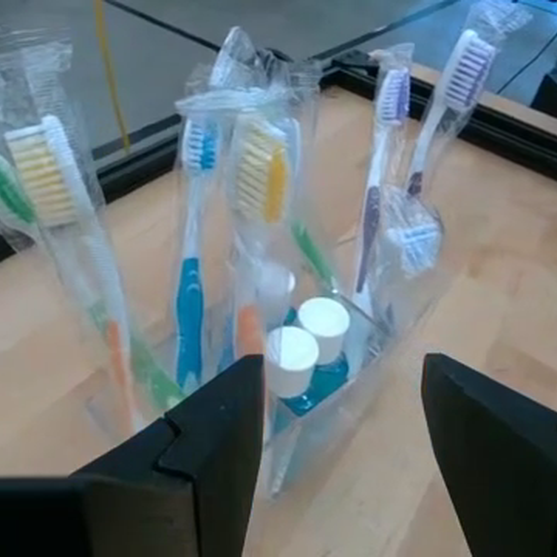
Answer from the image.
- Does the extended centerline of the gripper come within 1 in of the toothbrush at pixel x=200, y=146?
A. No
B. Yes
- A
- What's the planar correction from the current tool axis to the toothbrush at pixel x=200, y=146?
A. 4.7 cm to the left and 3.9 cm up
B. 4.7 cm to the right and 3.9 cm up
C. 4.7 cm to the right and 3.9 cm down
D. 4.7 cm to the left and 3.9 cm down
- A
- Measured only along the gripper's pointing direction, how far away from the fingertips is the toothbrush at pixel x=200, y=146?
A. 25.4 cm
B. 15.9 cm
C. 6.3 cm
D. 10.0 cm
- D
